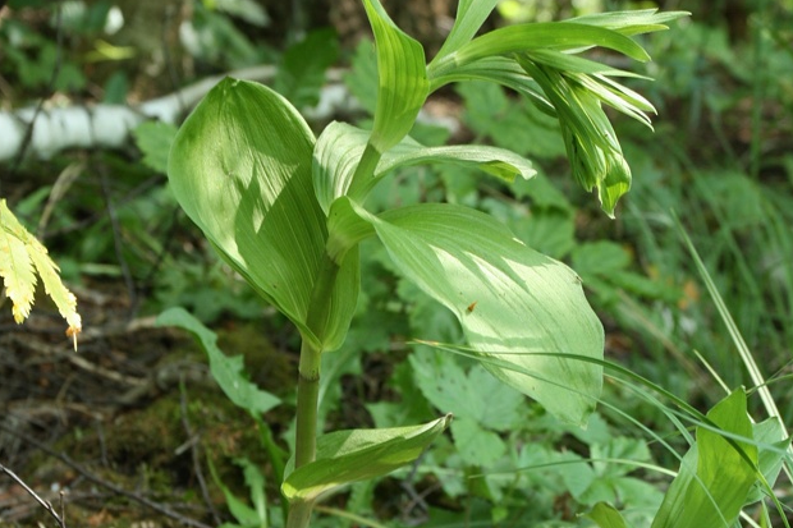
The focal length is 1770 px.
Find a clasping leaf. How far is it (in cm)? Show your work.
Position in the image: (360, 458)
Edge pixels: (282, 487), (449, 422)
Size in pixels = sqrt((449 - 282)^2 + (487 - 422)^2) = 179 px
Physical size ≈ 5.9 cm
Distance from the camera = focal length * physical size / size in pixels = 1770 * 5.9 / 179 = 58.3 cm
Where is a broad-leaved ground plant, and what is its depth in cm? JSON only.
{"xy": [440, 248], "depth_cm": 58.0}
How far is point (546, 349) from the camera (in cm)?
57.7
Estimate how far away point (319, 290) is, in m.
0.594
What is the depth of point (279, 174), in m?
0.609
